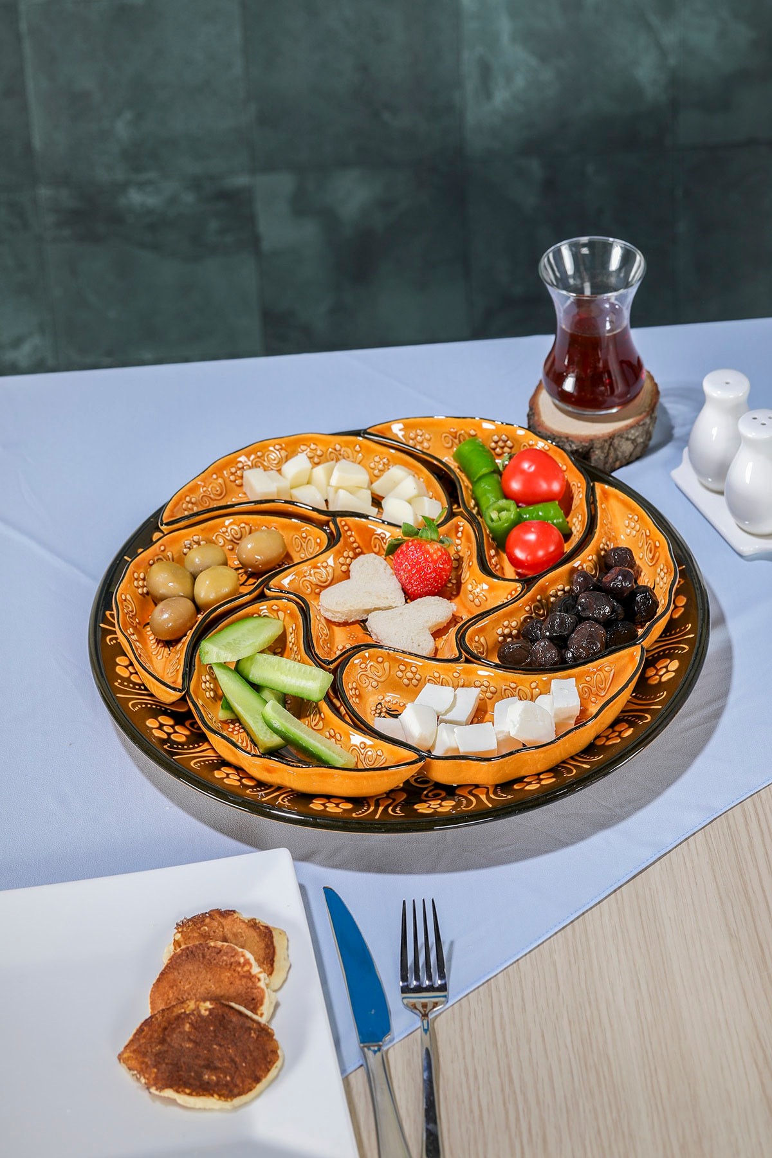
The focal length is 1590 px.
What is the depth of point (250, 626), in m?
0.85
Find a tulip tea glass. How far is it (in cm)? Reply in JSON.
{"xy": [593, 323], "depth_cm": 97.1}
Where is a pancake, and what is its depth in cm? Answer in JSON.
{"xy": [202, 1055], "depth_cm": 65.7}
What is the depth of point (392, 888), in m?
0.75
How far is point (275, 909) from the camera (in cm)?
71.6
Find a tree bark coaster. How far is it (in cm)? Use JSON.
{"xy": [599, 428], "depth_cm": 99.7}
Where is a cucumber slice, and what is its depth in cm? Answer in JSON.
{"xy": [305, 738], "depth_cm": 78.2}
